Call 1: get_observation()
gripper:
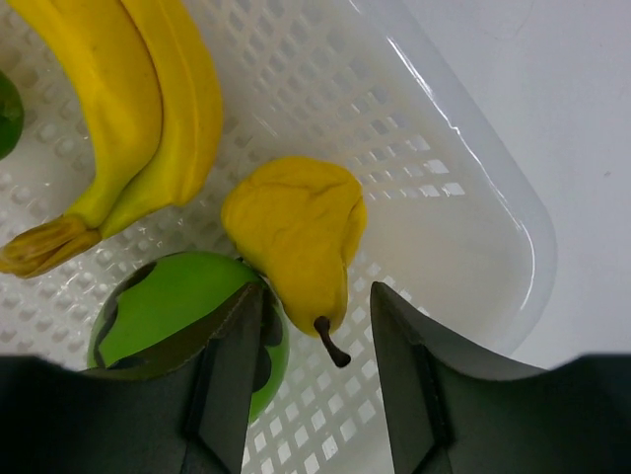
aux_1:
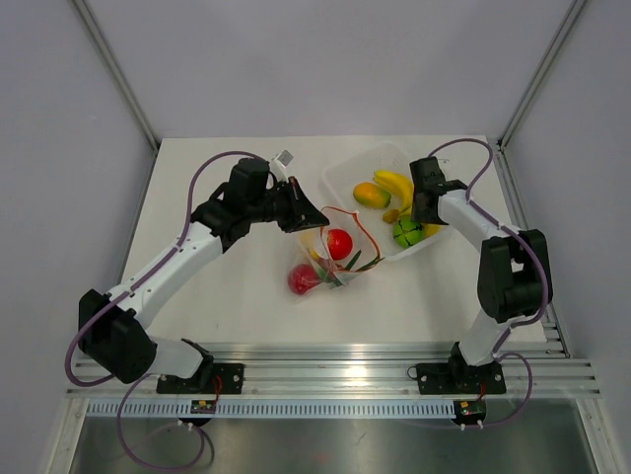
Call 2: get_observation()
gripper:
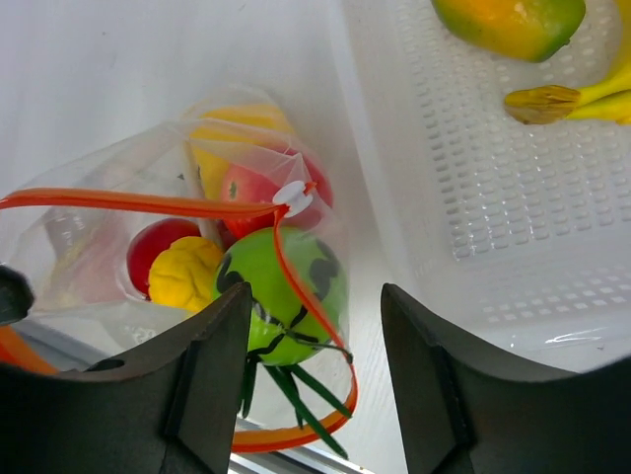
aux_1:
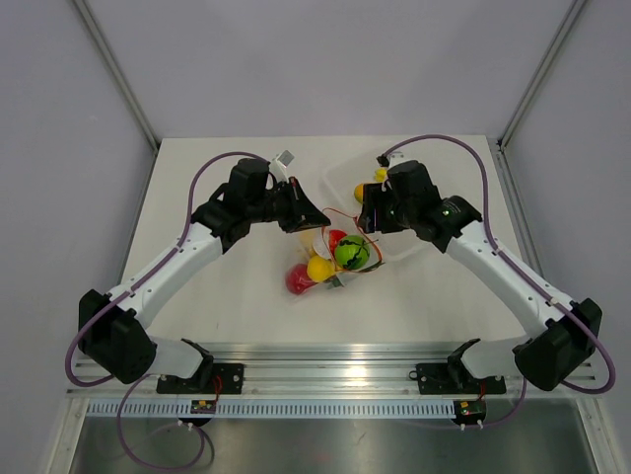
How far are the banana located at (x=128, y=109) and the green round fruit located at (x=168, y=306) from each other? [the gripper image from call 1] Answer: 0.069m
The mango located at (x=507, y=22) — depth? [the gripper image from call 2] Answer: 0.259m
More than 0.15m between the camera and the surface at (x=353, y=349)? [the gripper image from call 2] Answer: Yes
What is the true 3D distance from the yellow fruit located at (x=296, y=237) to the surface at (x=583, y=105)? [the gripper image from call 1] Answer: 0.206m
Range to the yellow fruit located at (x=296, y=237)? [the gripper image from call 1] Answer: 0.148m
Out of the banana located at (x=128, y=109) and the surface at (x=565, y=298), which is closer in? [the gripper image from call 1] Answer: The banana located at (x=128, y=109)
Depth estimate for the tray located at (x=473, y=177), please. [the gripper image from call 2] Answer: 0.324m
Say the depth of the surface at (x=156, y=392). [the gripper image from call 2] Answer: 0.062m
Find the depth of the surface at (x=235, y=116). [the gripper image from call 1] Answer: 0.188m
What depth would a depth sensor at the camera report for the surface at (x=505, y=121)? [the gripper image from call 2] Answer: 0.314m
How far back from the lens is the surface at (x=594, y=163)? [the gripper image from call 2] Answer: 0.301m
